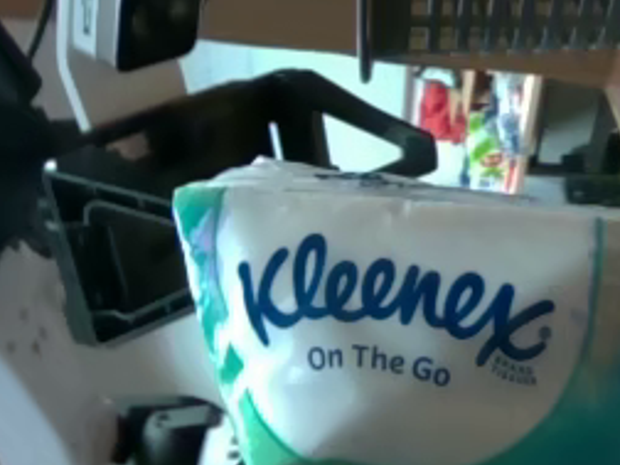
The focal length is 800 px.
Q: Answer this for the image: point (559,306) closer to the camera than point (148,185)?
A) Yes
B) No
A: A)
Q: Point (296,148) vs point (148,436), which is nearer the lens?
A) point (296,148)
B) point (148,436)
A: A)
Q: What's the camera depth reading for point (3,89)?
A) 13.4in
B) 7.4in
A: A)
